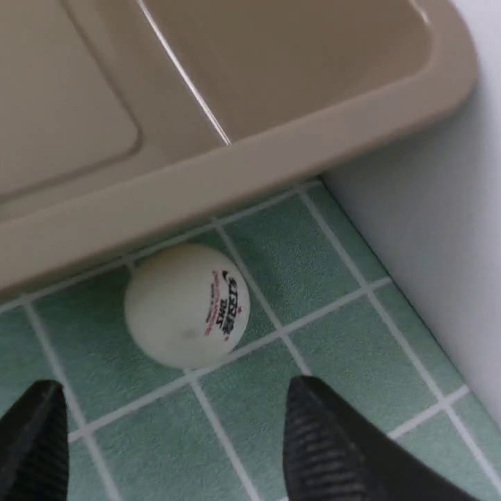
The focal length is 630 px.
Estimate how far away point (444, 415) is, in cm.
23.3
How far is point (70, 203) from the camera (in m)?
0.126
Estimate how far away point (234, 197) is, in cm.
13.7
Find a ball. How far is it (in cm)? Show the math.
Location: (186, 293)
Edges: (127, 326), (246, 287)
Span in pixels = √((246 - 127)² + (326 - 287)²) = 125 px
Real span ≈ 3.9 cm
Distance from the camera = focal length × real span / span in pixels = 630 × 3.9 / 125 = 19.7 cm
